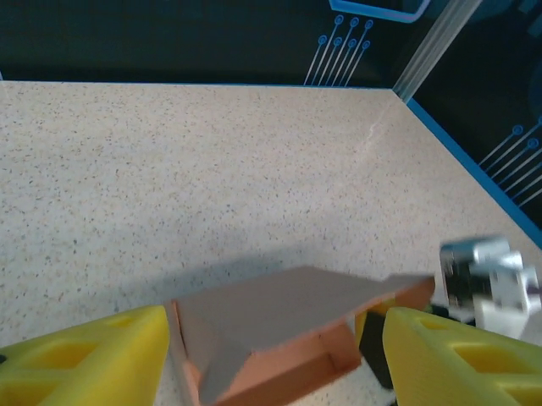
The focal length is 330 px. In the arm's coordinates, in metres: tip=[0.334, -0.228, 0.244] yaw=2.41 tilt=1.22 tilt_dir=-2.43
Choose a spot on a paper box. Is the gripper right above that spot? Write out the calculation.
Paper box: at (264, 340)
Spot straight below the gripper: (212, 392)
Offset right in the picture ≈ 0.019 m
Offset up in the picture ≈ 0.020 m
Picture right, in the arm's axes = (cos(yaw), sin(yaw)) = (cos(2.41), sin(2.41)) = (-0.744, 0.668)
Picture up, in the arm's axes = (-sin(yaw), cos(yaw)) = (-0.668, -0.744)
Move = offset right * picture right + offset up * picture up = 0.019 * (-0.744, 0.668) + 0.020 * (-0.668, -0.744) = (-0.027, -0.002) m
New position = tip + move = (0.334, -0.228) + (-0.027, -0.002) = (0.307, -0.230) m
Length of the move = sqrt((-0.027)^2 + (-0.002)^2) = 0.027 m
Lined up (within 0.02 m)? 0.027 >= 0.02, so no
